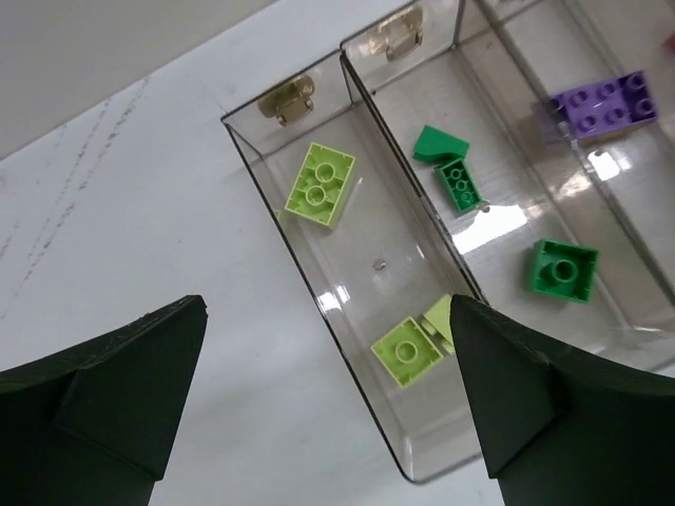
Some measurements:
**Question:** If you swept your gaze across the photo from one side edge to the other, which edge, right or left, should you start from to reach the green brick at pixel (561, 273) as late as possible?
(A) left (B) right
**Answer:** (A)

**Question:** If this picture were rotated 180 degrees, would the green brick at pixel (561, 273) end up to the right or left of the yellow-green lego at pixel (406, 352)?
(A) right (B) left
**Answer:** (B)

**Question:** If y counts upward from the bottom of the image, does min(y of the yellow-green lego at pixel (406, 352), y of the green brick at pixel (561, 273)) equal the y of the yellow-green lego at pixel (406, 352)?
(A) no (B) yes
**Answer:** (B)

